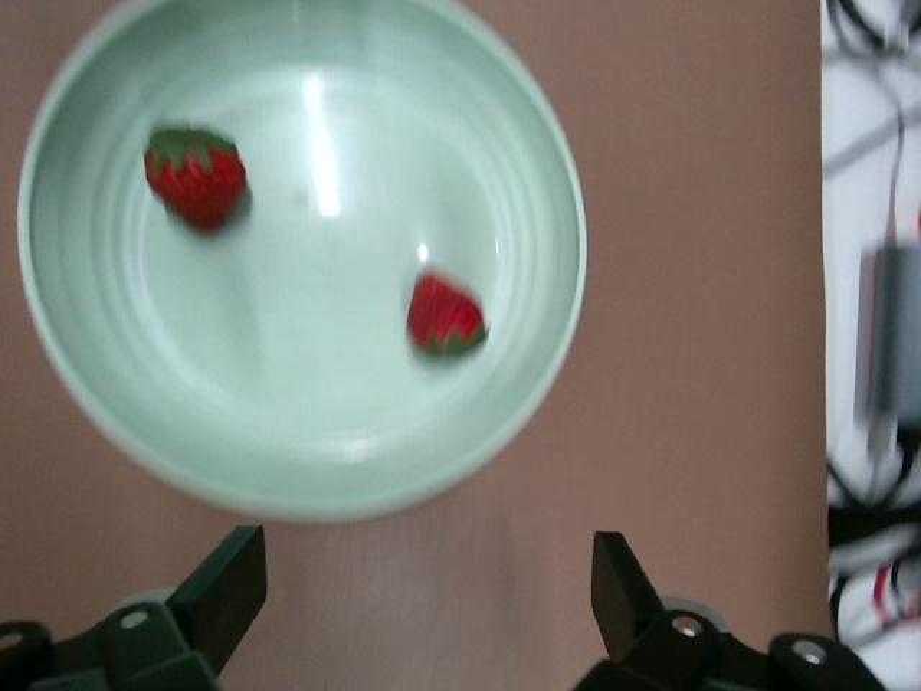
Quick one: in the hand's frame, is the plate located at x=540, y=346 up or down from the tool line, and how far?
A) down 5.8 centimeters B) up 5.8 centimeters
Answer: B
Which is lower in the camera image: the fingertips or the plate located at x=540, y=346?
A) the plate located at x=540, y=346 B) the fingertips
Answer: B
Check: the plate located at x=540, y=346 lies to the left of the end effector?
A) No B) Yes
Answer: A
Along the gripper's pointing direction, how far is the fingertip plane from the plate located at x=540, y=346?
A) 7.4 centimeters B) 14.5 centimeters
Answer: A
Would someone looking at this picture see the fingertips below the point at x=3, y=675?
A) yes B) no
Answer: B
